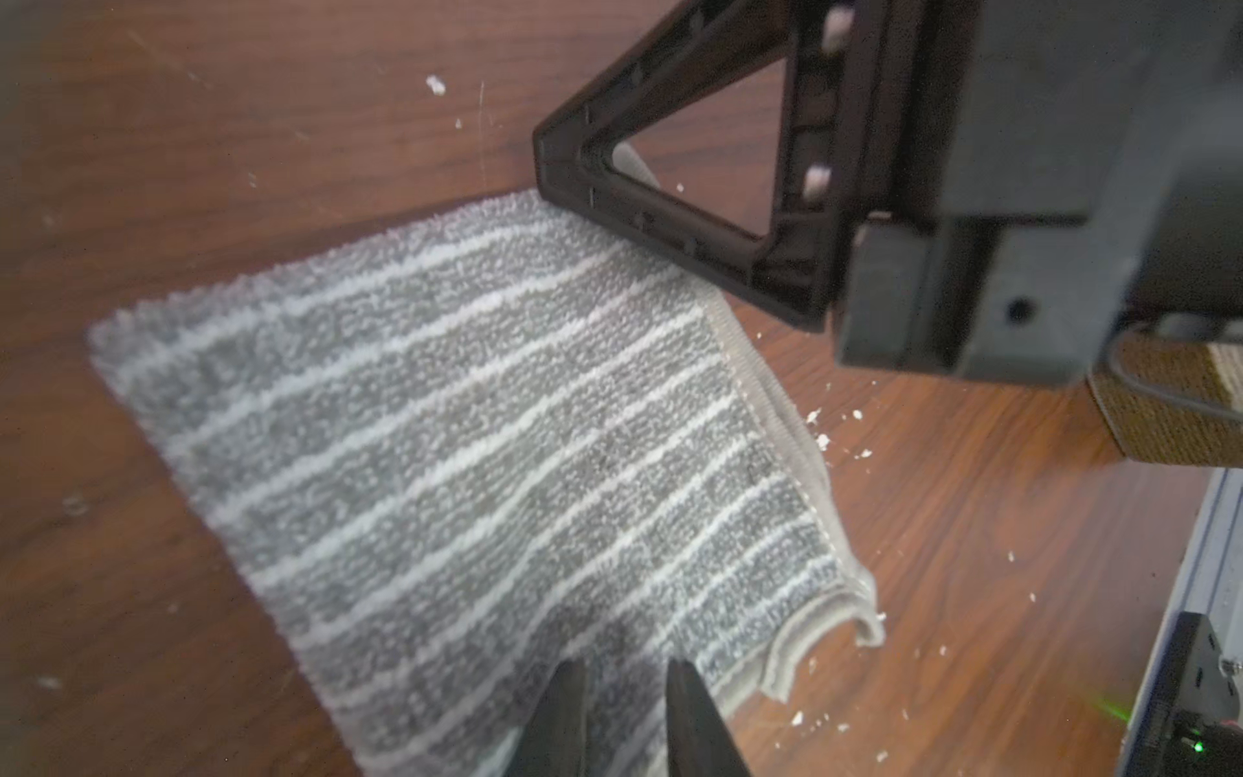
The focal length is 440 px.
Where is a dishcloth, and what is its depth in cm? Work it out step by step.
Pixel: (472, 436)
Edge pixels: (272, 618), (742, 328)
Apparent size = √((742 - 272)² + (618 - 328)²) = 552 px
Real size ≈ 13.6 cm
Distance from the camera = focal length · real size / apparent size = 440 · 13.6 / 552 = 10.8 cm
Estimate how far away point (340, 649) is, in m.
0.086
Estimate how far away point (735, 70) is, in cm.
9.2
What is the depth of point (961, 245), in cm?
6.4
